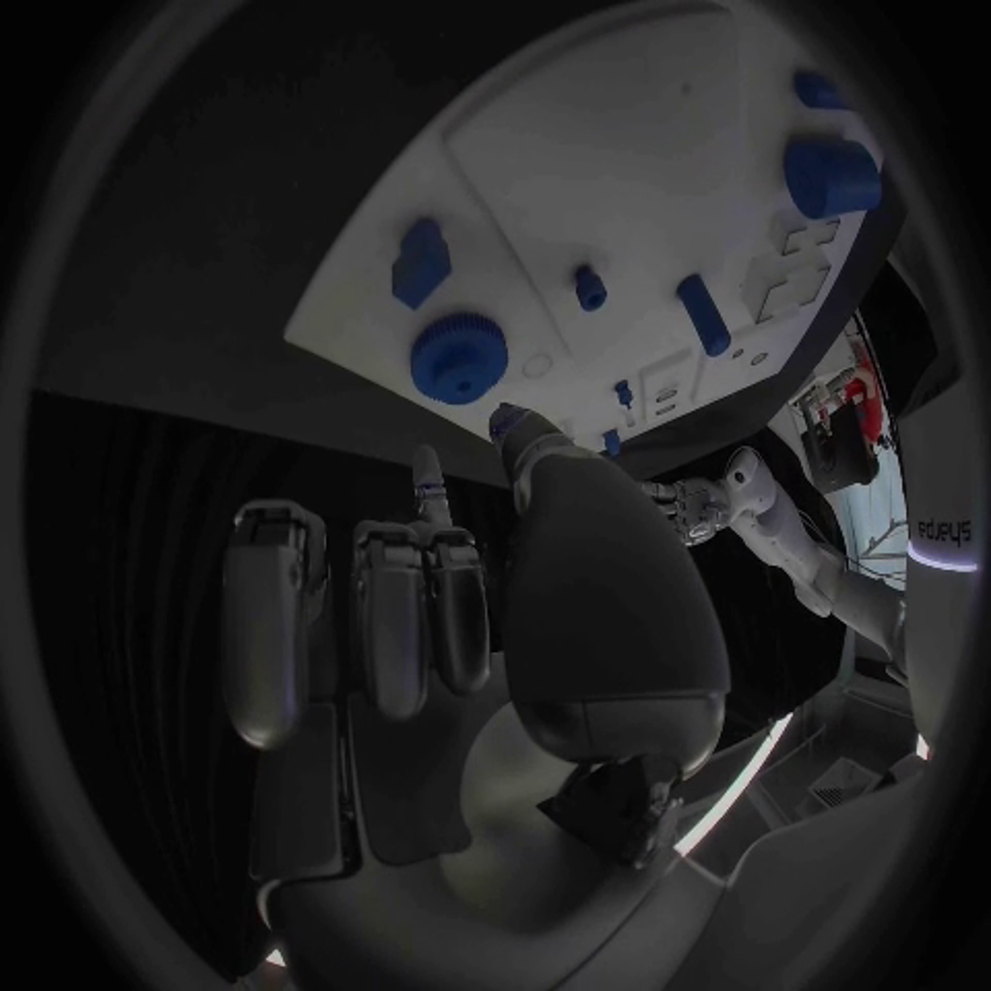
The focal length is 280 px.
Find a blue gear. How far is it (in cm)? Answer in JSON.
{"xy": [459, 354], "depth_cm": 15.3}
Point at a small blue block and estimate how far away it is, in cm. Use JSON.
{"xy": [422, 263], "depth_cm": 8.6}
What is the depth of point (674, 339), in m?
0.189
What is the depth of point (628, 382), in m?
0.244
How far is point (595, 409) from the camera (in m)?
0.284
